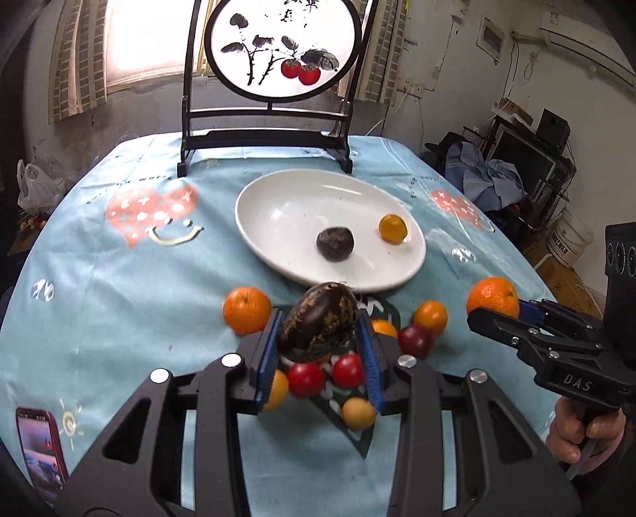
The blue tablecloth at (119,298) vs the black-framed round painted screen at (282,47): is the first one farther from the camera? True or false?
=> False.
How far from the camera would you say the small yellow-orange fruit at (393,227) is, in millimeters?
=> About 323 mm.
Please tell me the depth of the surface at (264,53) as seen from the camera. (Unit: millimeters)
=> About 346 mm.
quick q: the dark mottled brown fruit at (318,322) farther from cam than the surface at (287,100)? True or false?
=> False.
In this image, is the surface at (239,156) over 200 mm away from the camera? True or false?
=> True.
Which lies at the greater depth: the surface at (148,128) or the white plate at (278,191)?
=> The surface at (148,128).
